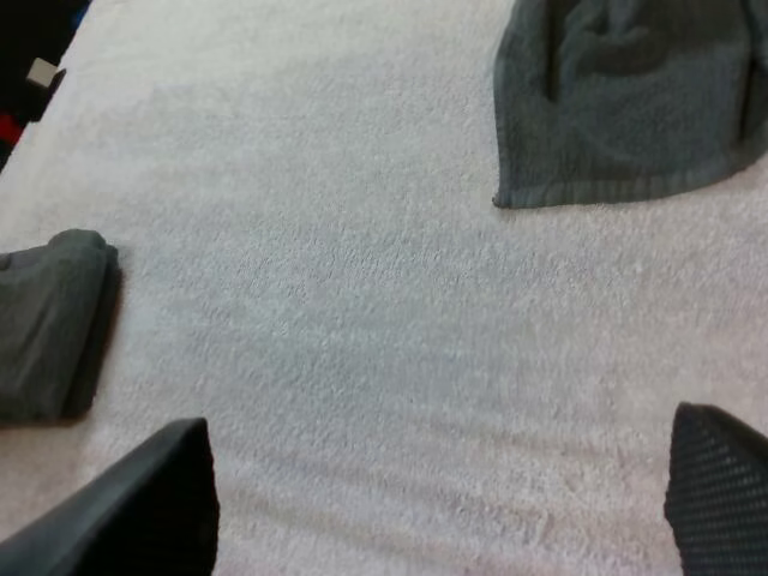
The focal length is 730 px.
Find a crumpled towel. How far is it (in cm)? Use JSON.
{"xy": [630, 97], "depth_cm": 47.2}
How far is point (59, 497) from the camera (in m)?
0.538
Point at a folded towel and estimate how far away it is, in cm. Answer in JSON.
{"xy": [48, 325], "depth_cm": 54.1}
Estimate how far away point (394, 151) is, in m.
0.551
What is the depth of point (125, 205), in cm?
66.4
